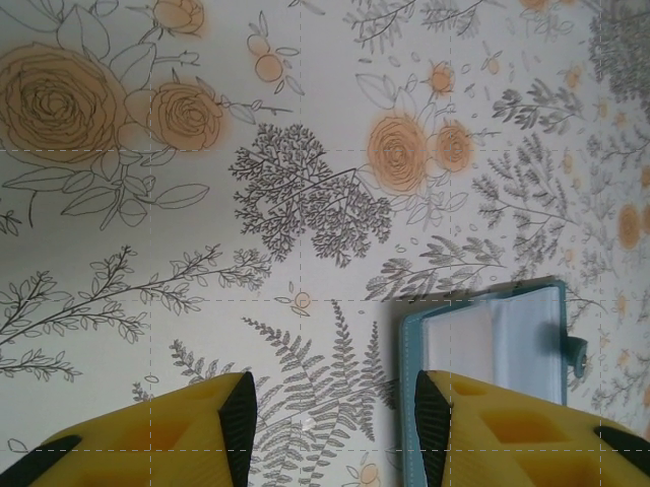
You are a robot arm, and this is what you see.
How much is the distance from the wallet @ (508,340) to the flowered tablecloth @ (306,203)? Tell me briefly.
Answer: approx 0.152 m
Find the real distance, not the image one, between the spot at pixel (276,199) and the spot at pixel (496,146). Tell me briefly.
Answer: Straight line: 0.153 m.
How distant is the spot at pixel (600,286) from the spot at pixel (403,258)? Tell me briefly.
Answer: About 0.211 m.
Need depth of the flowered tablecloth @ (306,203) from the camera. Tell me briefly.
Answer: Roughly 0.179 m.
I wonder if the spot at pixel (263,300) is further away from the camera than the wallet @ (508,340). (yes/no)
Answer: No.
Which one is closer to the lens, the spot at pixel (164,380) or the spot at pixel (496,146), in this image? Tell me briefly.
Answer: Pretty sure it's the spot at pixel (164,380).
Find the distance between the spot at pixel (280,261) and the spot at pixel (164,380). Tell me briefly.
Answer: 0.066 m or so.
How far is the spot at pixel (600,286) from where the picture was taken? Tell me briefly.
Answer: About 0.316 m from the camera.
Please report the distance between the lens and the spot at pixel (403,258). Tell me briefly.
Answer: It's roughly 0.209 m from the lens.
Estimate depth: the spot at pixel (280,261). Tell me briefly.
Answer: The depth is 0.173 m.
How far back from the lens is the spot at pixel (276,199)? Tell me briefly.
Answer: Looks like 0.172 m.
